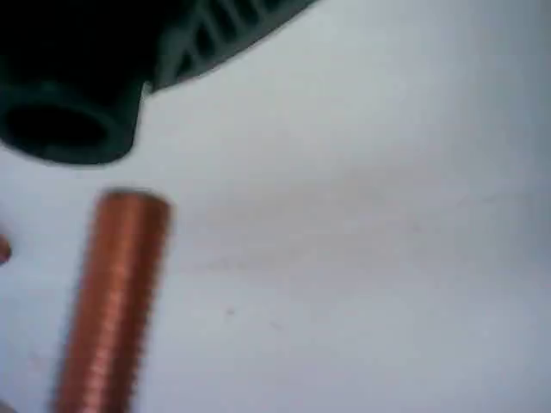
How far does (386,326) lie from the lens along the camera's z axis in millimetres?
265

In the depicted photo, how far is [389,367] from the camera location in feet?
0.799

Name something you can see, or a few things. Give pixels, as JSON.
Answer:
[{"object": "black sleeve", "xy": [66, 116]}]
